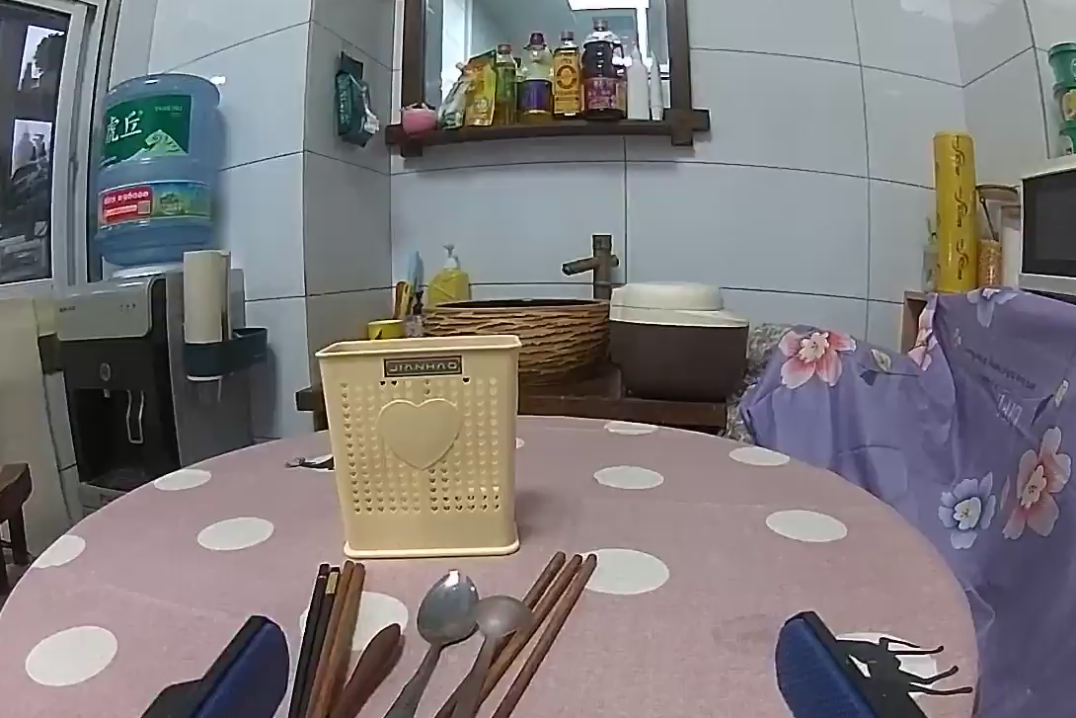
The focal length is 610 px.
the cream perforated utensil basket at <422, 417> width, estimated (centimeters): 13
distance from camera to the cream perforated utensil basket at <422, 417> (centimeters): 41
